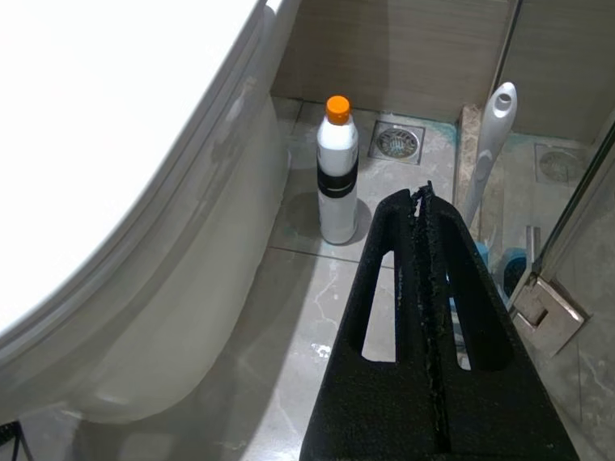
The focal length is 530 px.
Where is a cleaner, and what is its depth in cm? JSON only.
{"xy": [337, 171], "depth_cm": 74.1}
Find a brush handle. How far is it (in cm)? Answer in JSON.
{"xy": [491, 143], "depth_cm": 49.3}
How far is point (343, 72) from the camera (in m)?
1.015
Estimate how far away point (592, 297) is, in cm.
44.6
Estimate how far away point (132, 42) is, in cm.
47.2
